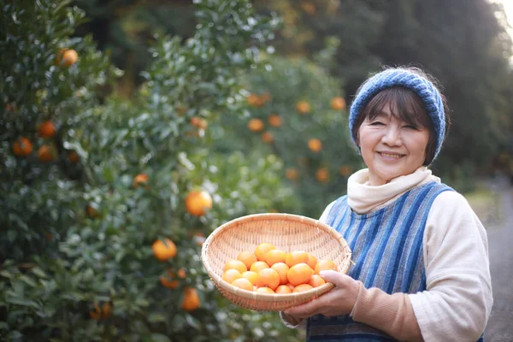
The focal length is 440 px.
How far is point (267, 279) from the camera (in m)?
1.249
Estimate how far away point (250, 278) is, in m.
1.255
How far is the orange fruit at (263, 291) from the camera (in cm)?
120.0
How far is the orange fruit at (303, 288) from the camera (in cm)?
120.8
